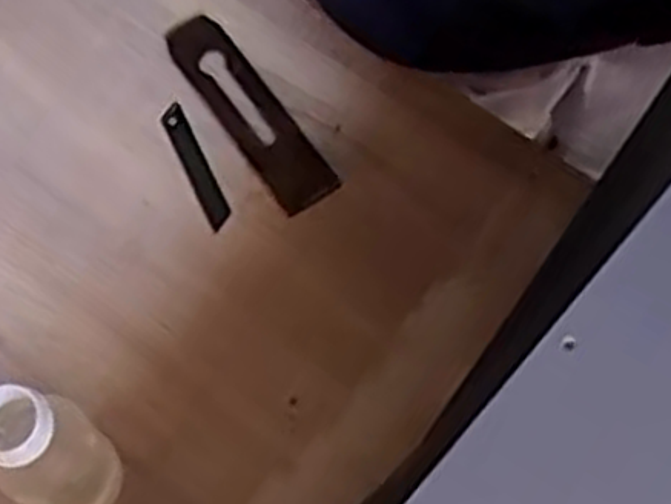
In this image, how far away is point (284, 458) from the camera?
2.237 feet

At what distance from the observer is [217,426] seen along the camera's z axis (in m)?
0.686

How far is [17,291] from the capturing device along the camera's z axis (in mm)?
742

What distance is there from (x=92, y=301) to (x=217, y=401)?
0.108 meters

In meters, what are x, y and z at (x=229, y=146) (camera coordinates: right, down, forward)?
(-0.073, -0.072, 0.766)

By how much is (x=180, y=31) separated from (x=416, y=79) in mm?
172

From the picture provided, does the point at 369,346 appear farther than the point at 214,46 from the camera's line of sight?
No

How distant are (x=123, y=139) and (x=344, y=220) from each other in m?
0.173

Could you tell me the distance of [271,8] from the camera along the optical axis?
821 millimetres

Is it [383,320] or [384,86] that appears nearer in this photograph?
[383,320]

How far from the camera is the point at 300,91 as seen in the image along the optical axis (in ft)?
2.580

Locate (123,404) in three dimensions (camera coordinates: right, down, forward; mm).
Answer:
(-132, 95, 688)

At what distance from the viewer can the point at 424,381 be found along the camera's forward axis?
0.700m

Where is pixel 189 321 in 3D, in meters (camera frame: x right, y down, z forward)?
(-0.094, 0.045, 0.715)

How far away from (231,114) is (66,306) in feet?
0.576

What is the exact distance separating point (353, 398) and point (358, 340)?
38 mm

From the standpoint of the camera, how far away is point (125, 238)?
746mm

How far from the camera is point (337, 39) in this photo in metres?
0.809

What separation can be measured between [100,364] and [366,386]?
168 mm

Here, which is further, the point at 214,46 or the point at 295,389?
the point at 214,46

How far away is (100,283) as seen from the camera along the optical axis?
727mm
